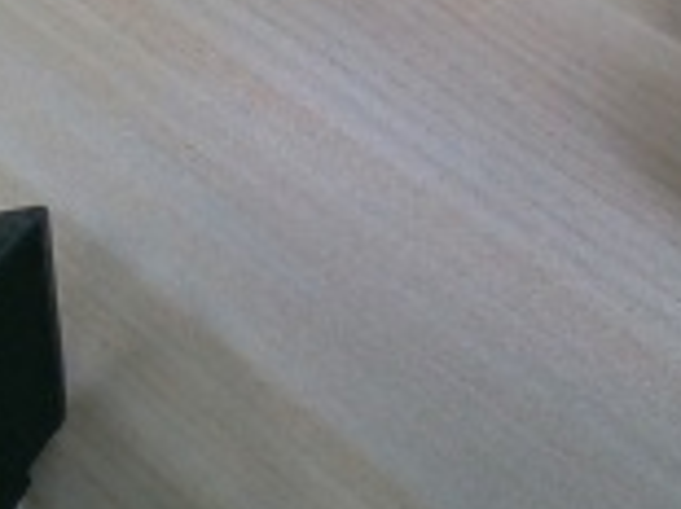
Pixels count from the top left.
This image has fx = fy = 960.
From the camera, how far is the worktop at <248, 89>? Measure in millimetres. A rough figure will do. 116 millimeters
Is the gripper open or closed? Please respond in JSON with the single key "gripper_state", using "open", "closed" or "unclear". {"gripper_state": "unclear"}
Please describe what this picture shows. The picture shows a pale, greyish surface with faint diagonal streaks resembling wood grain, with a dark, angular object partly visible at the left edge.
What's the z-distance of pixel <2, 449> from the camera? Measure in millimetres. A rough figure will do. 80 millimeters
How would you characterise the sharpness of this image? Blurry and low in detail.
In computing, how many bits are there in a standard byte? Eight bits.
